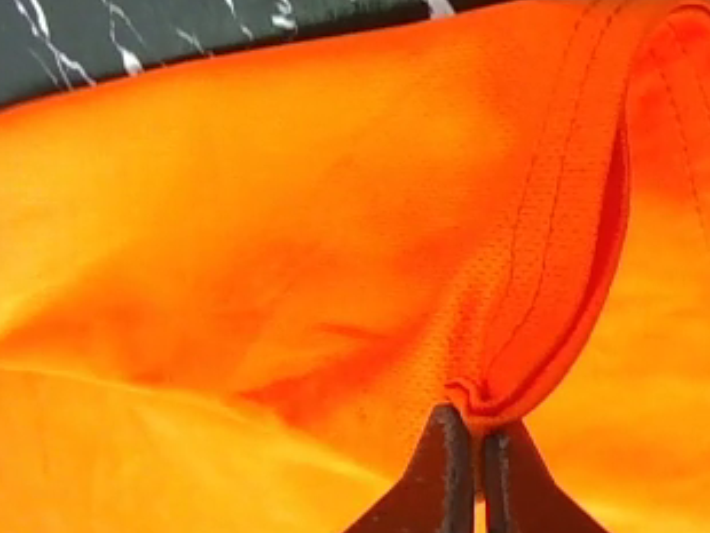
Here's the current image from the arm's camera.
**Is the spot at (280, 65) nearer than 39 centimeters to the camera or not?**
yes

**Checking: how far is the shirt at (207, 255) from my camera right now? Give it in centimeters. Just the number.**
23.7

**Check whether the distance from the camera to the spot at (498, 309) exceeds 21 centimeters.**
no

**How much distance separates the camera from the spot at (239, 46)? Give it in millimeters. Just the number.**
224

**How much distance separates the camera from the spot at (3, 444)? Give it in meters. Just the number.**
0.393

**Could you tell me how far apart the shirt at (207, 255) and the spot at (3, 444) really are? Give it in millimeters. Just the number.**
204

